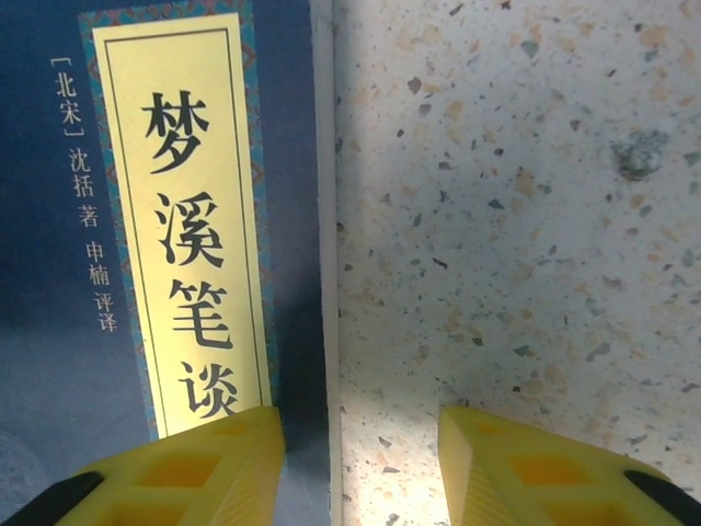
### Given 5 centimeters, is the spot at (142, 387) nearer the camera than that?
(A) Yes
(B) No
B

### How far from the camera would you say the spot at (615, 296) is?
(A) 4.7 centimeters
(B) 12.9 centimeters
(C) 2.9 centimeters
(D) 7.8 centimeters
D

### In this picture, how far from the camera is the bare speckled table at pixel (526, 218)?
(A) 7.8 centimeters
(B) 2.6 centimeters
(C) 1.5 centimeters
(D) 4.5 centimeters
A

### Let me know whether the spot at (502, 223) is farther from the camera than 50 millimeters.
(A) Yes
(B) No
A

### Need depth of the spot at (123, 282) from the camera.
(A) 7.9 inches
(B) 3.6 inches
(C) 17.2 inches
B

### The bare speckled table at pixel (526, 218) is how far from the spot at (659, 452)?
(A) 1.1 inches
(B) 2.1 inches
B

